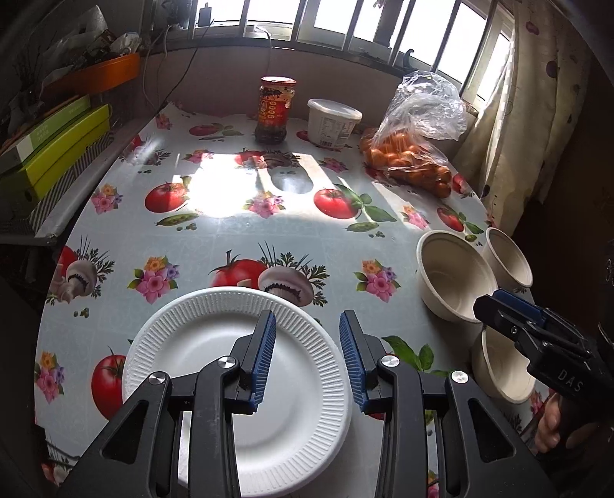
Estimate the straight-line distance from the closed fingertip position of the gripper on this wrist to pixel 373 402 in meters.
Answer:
0.07

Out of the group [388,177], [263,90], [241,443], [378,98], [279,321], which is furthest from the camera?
[378,98]

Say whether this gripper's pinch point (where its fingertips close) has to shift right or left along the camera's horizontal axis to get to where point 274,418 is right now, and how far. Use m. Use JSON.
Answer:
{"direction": "left", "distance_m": 0.024}

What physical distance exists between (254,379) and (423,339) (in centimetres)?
21.7

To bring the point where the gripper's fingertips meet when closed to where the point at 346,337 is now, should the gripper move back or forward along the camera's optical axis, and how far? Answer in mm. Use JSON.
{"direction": "back", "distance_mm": 29}

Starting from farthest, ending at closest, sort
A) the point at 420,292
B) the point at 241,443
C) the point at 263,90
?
the point at 263,90, the point at 420,292, the point at 241,443

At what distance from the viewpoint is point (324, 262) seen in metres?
0.27

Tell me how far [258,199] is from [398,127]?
1.044ft

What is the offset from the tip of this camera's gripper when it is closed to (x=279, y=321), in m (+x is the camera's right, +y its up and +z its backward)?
(-0.022, -0.022, -0.068)

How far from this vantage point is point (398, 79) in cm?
50.1

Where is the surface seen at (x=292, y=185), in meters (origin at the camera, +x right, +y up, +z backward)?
(-0.020, 0.107, -0.346)

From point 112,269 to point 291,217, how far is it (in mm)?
233

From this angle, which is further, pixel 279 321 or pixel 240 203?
pixel 240 203

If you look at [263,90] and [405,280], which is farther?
[263,90]

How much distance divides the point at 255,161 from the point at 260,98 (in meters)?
0.13

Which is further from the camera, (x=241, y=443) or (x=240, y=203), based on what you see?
(x=240, y=203)

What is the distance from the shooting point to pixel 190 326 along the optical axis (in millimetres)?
179

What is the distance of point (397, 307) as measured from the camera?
246 millimetres

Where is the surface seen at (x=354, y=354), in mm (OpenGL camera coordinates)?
(19, -38, -86)

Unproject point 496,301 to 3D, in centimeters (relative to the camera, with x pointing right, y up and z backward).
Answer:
(13.4, -3.1, -12.2)

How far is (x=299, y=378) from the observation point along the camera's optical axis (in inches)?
7.05

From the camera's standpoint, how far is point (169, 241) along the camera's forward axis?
23.9cm

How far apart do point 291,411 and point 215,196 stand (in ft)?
0.90

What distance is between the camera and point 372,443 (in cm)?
15.0

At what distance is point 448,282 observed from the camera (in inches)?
10.99

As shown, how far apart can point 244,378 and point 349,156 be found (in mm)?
480

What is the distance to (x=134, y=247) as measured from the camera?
224 millimetres
